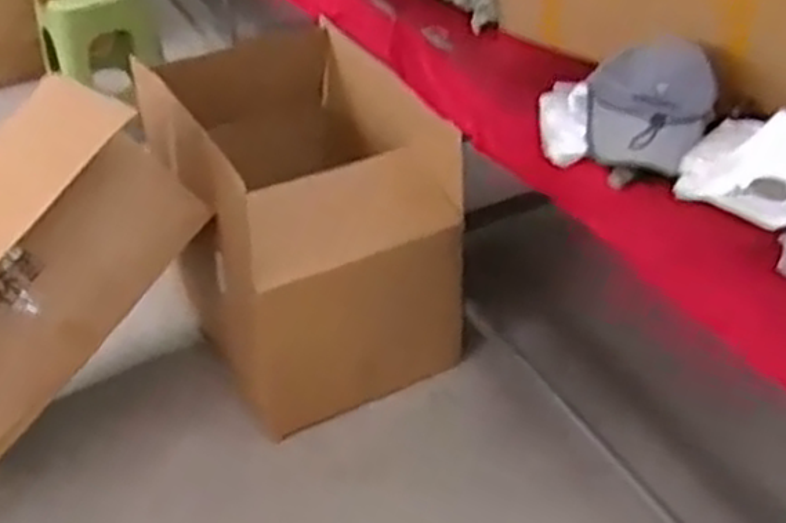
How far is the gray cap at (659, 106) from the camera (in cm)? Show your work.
Edges: (667, 37), (667, 176)
Real span: about 19.8 cm
Apparent span = 176 - 37 = 139 px
Focal length: about 970 px
Depth = focal length * real span / apparent span = 970 * 19.8 / 139 = 138.2 cm
